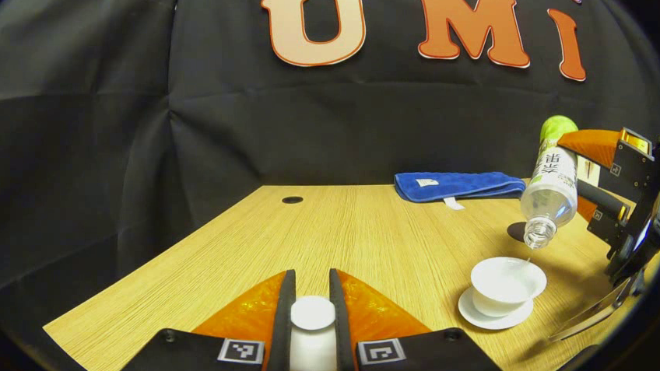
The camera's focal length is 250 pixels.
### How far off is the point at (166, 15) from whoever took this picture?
Measured from the camera, the point at (166, 15) is 0.473 m away.

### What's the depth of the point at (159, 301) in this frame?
From the viewpoint of this photo, the point at (159, 301) is 0.214 m away.

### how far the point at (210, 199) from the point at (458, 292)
The real-world distance between the point at (210, 199) and the point at (458, 292) is approximately 0.759 m.

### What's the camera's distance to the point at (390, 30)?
The distance between the lens and the point at (390, 30) is 0.542 m.

